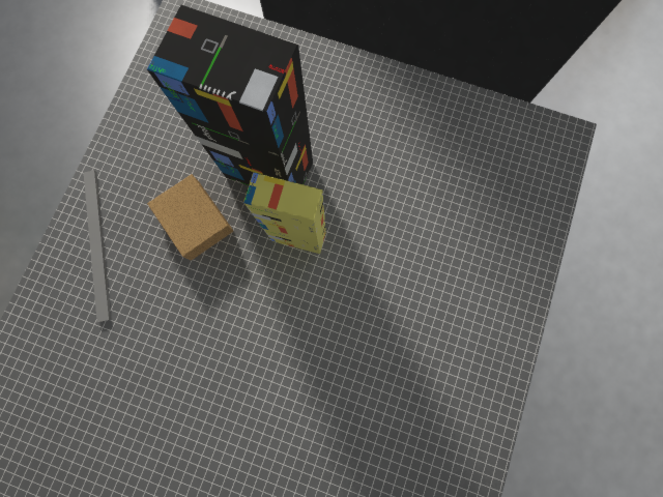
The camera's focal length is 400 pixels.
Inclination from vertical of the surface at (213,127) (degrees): 0 deg
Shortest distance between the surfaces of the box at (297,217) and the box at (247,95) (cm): 3.0 cm
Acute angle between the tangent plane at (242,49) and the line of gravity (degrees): 90 deg
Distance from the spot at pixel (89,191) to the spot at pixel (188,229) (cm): 17.1 cm
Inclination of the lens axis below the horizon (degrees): 79 deg
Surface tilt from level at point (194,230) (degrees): 0 deg
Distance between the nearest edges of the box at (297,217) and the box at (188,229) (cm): 5.7 cm
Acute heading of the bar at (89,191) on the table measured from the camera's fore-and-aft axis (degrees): 10 deg
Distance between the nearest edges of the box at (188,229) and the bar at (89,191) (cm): 8.1 cm
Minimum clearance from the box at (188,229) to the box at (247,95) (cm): 3.5 cm
